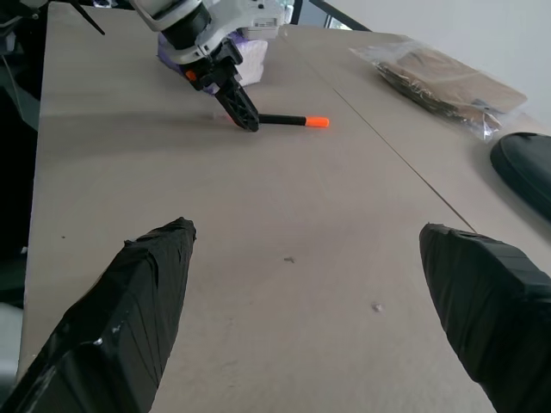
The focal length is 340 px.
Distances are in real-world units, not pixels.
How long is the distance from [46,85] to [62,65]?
5.2 cm

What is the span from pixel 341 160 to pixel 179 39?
7.81 inches

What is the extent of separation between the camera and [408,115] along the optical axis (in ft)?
1.62

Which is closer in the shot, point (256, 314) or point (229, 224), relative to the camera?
point (256, 314)

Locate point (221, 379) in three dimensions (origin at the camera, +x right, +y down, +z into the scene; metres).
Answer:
(-0.028, 0.095, 0.186)

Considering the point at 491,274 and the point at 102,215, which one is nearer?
the point at 491,274

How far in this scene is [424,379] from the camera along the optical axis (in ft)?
0.68

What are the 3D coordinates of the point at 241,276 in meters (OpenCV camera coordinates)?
(-0.021, 0.049, 0.237)

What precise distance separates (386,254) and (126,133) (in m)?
0.27

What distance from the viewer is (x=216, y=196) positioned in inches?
11.50

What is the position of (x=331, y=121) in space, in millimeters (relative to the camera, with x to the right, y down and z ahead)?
(76, -108, 431)

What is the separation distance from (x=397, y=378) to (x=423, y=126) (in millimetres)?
371

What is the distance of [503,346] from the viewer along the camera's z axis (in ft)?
0.21

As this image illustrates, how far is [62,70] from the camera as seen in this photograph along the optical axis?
40.3 cm

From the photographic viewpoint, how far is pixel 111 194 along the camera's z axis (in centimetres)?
27.1

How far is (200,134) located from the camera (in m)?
0.35

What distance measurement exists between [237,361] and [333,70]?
0.51 m

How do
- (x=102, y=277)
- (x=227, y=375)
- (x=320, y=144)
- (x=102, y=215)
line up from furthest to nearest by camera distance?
(x=320, y=144)
(x=102, y=215)
(x=227, y=375)
(x=102, y=277)

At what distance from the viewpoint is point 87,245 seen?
9.23 inches

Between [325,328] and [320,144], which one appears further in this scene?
[320,144]

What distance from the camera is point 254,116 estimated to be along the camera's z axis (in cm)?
36.5

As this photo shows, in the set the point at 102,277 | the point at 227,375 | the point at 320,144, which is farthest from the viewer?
the point at 320,144

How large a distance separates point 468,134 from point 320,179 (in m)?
0.28
